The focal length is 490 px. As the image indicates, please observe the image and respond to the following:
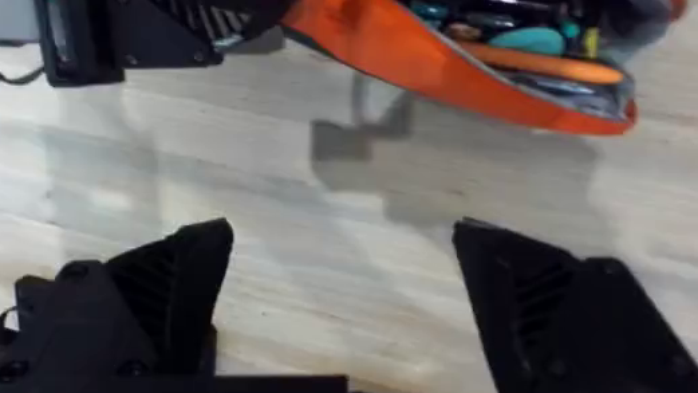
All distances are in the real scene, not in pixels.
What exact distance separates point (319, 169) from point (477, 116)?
0.395ft

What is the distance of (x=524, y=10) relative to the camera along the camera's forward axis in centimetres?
28.1

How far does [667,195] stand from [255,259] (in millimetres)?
305

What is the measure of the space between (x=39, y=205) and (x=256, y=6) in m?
0.307

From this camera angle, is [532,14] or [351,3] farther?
[532,14]

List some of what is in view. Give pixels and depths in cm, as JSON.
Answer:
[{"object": "bag", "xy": [442, 50], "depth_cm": 24.5}, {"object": "orange pen", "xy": [541, 66], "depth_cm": 27.3}]

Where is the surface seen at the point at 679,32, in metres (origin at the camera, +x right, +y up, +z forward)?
(0.199, 0.098, 0.298)

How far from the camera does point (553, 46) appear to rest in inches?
10.73

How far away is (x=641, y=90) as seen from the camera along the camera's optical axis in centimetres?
31.2

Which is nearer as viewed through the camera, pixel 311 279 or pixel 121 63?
pixel 121 63

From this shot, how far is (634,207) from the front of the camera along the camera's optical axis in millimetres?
335

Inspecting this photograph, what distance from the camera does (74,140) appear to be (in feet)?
1.328

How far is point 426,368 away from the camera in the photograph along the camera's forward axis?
0.410 m

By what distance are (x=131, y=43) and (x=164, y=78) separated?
0.126m

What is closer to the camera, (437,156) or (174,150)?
(437,156)

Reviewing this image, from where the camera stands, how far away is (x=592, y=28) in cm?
28.4

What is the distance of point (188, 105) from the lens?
375 millimetres

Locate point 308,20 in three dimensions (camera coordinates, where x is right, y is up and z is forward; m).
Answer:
(-0.023, 0.101, 0.280)
